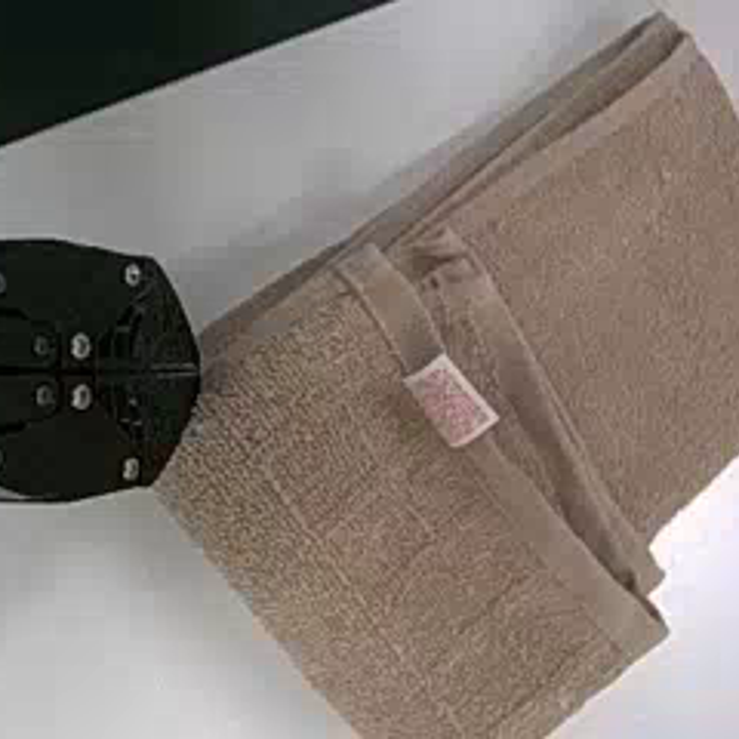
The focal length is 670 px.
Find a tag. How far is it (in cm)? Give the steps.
Position in the image: (454, 404)
Opposite edges: (423, 371), (479, 437)
Span in pixels = √((479 − 423)² + (437 − 371)²) = 87 px
Physical span ≈ 2.9 cm
Depth = focal length × physical span / span in pixels = 670 × 2.9 / 87 = 22.3 cm
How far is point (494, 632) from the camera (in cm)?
23.8
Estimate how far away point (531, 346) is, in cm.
24.4
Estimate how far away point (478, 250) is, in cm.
24.1
